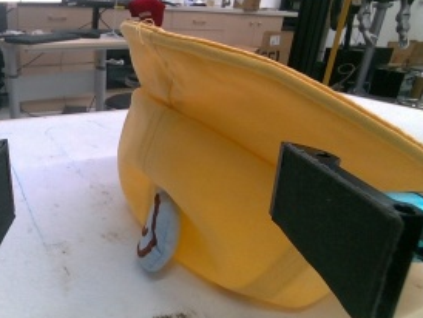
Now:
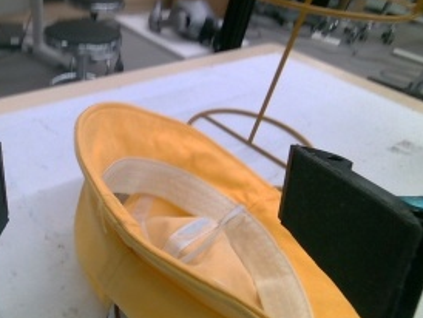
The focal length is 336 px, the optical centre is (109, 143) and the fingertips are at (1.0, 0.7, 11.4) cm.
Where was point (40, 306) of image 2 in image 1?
[80, 228]
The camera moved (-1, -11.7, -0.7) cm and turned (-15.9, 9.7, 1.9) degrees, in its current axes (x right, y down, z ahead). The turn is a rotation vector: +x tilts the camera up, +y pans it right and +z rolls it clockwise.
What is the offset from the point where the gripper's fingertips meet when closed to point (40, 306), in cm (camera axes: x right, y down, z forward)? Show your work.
Match in image 1: (80, 228)
Lens distortion: small
Corrected for the turn = (80, 228) rotated by (15.9, -9.7, -1.9) degrees = (24, 136)
Shift in y = 136 - 306 = -170 px
Pixels from centre = 136 - 143 = -7 px
Depth = (focal length · move down - pixels from centre · move ahead) / shift = (336 · (-11.7) - (-7) · (-0.7)) / (-170) = (-3931.2 - 4.9) / (-170) = -3936.1 / (-170) = 23.2 cm
Right of the camera = (x - centre x) · depth / focal length = (40 - 109) · 23.2 / 336 = -4.8 cm
Down from the camera = (y - centre y) · depth / focal length = (306 - 143) · 23.2 / 336 = 11.3 cm
Offset = (right, down, depth) - fingertips = (-4.8, 11.3, 23.2) - (1.0, 0.7, 11.4) = (-5.8, 10.6, 11.8) cm
Between the fingers? no
